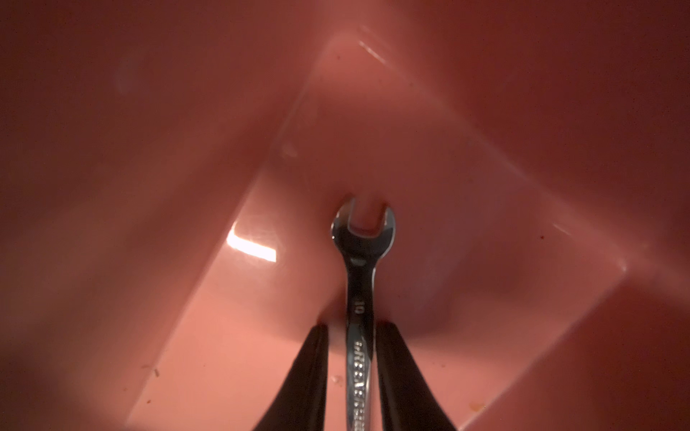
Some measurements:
Does the ray from the fingers go within 23 mm of the wrench seen at (362, 250)? Yes or no?
no
Robot, how far forward along the approach axis is the wrench seen at (362, 250) from your fingertips (millimetres)?
7 mm along the approach axis.
